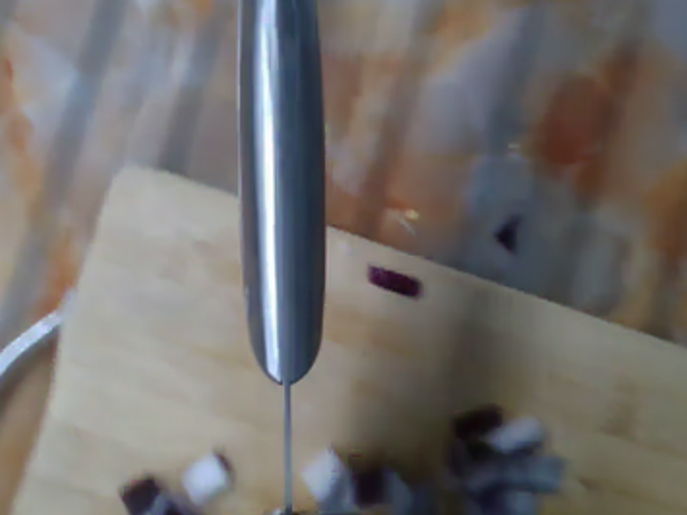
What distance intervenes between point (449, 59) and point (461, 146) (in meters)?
0.035

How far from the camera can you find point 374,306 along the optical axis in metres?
0.294

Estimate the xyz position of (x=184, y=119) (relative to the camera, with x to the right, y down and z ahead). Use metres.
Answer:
(-0.063, -0.055, 0.345)

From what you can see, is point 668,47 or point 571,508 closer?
point 571,508

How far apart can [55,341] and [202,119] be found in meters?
0.105

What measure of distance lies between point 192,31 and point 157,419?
16.1cm

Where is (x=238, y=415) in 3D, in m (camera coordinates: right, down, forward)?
(-0.032, 0.049, 0.268)

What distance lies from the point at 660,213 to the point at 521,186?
52mm

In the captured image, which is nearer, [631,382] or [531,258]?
[631,382]

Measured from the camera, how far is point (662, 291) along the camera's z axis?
32.6 centimetres

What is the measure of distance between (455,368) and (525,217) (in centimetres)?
7.8

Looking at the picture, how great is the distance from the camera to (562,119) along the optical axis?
13.33 inches

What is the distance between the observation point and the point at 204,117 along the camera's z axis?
0.345m

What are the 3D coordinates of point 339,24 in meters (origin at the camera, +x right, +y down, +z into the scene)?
(-0.002, -0.091, 0.347)

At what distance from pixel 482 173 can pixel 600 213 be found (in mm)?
46

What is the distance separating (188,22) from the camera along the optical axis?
350mm

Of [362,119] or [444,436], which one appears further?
[362,119]

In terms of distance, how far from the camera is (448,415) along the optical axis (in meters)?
0.276

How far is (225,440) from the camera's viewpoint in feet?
0.877

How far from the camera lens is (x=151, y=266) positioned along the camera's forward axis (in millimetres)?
295

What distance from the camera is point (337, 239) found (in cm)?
30.4
